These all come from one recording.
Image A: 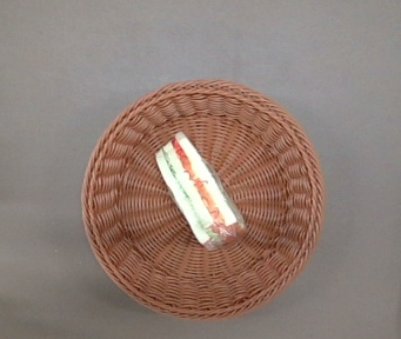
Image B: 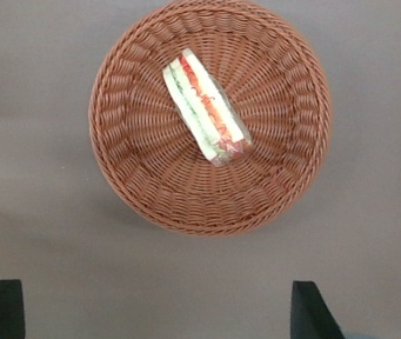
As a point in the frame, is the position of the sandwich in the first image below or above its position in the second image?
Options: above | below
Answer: below
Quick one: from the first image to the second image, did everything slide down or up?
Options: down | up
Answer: up
